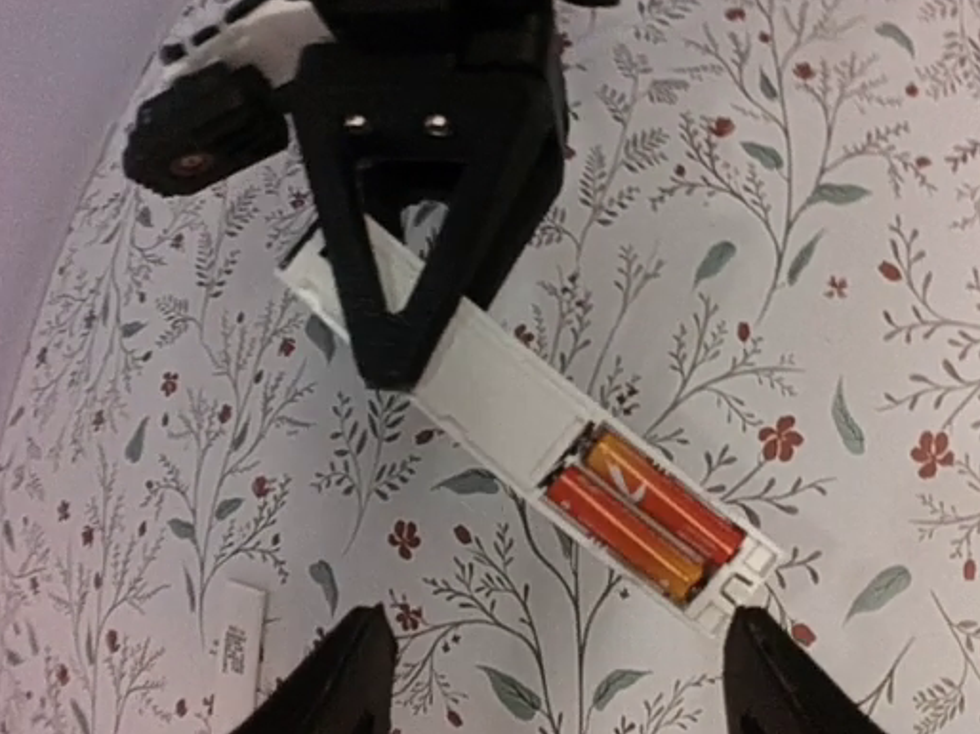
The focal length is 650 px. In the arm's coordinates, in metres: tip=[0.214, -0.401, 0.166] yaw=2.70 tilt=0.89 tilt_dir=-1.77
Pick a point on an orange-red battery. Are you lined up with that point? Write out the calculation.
Orange-red battery: at (611, 460)
Going straight down, the gripper lands at: (673, 604)
Error right in the image ≈ 0.000 m
Error up in the image ≈ 0.038 m
Image right, in the arm's axes = (cos(yaw), sin(yaw)) = (cos(2.70), sin(2.70)) = (-0.904, 0.427)
Image up, in the arm's axes = (-sin(yaw), cos(yaw)) = (-0.427, -0.904)
Move = error right × image right + error up × image up = 0.000 × (-0.904, 0.427) + 0.038 × (-0.427, -0.904) = (-0.016, -0.034) m
Goal = tip + move = (0.214, -0.401) + (-0.016, -0.034) = (0.198, -0.435) m
Length of the move = √((-0.016)² + (-0.034)²) = 0.038 m
Lined up (within 0.02 m)? 0.038 ≥ 0.02, so no
